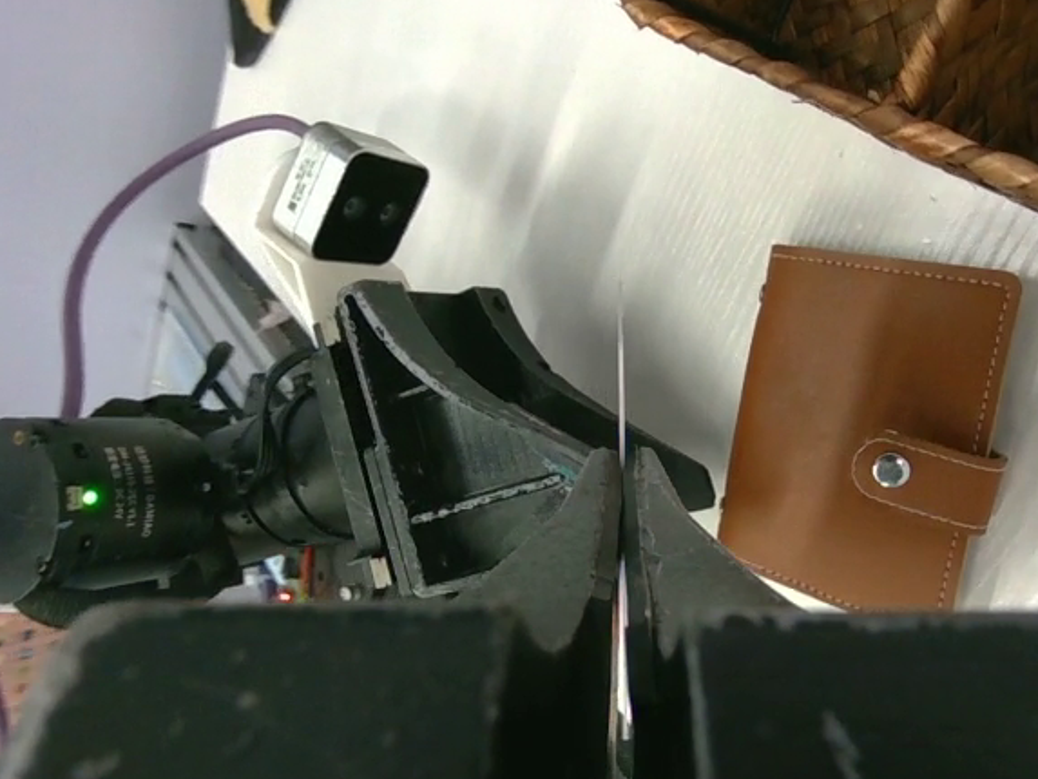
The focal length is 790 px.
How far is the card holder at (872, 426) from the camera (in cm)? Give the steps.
True size ≈ 7.7 cm
Edge pixels: (738, 414), (989, 448)
Size in pixels = √((989 - 738)² + (448 - 414)²) = 253 px
Depth = focal length · true size / size in pixels = 790 · 7.7 / 253 = 24.0 cm
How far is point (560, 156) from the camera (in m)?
0.336
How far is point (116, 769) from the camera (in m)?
0.030
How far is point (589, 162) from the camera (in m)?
0.323
